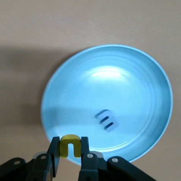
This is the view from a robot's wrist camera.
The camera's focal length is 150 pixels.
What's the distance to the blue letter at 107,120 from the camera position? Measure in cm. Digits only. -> 23.7
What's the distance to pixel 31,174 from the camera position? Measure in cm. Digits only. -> 8.7
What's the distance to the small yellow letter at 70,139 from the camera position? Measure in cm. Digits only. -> 14.5
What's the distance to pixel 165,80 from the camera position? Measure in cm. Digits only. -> 22.0
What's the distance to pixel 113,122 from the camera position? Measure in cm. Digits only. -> 23.9
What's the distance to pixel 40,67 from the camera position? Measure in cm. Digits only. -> 21.0
